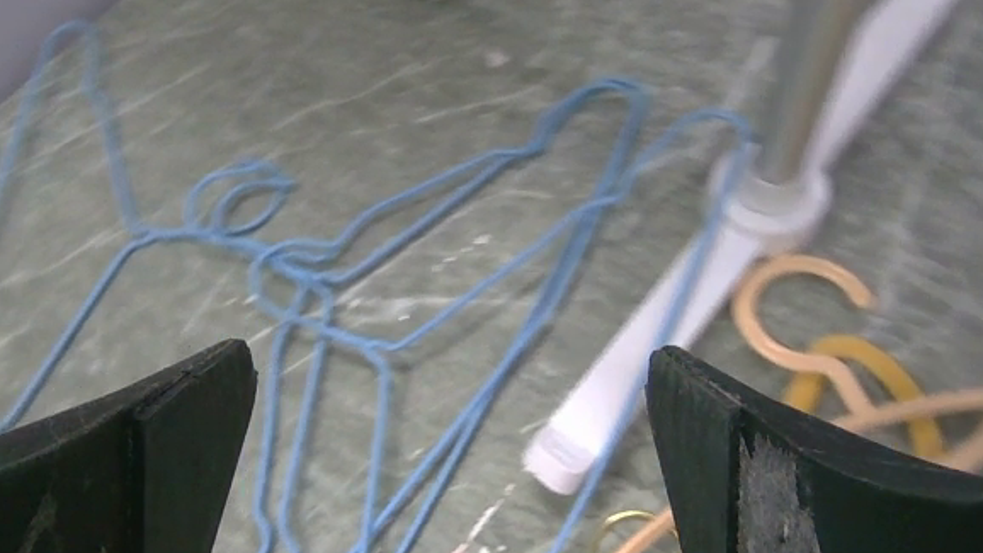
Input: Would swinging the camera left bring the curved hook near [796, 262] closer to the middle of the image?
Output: no
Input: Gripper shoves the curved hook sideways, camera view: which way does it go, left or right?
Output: right
